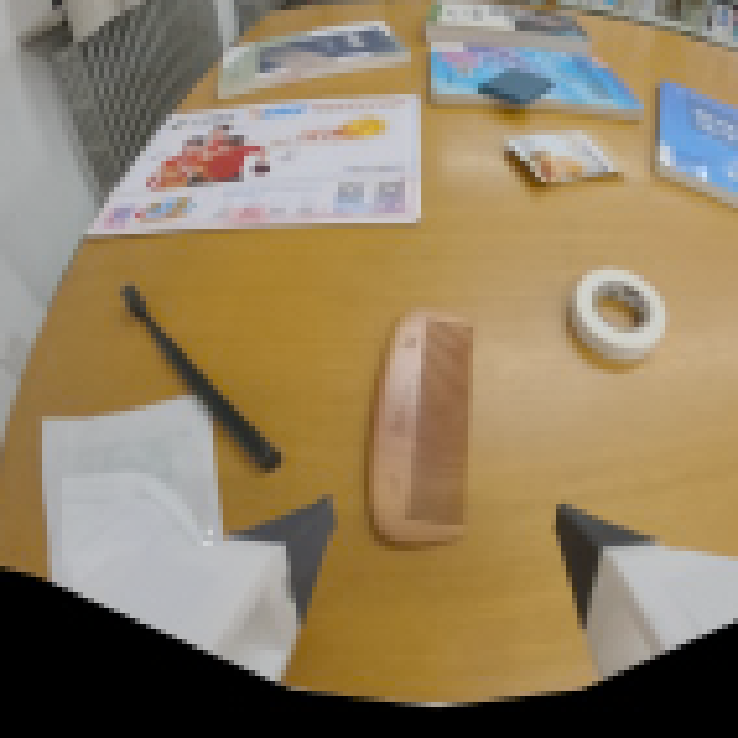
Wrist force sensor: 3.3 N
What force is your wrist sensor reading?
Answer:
My wrist force sensor reads 3.3 N.
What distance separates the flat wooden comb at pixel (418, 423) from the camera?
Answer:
242 millimeters
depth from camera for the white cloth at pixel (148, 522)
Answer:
222 millimeters
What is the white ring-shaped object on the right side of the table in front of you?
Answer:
A roll of tape
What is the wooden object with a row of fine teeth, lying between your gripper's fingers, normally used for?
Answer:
It is a comb, used for tidying and untangling hair.
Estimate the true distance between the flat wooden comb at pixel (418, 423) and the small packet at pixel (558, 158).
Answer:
279 millimeters
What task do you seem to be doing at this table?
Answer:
Reaching to pick up an object
